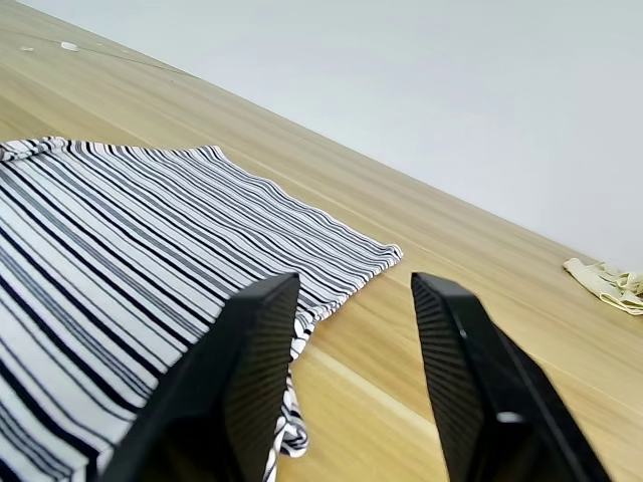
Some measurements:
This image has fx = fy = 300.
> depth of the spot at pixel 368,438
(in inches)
~6.8 inches
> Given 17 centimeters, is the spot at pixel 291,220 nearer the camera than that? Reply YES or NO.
NO
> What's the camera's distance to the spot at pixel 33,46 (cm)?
~51.8 centimeters
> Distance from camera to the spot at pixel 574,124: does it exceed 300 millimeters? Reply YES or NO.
YES
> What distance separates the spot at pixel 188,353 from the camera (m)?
~0.061 meters
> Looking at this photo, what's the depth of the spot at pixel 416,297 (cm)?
~9.4 centimeters
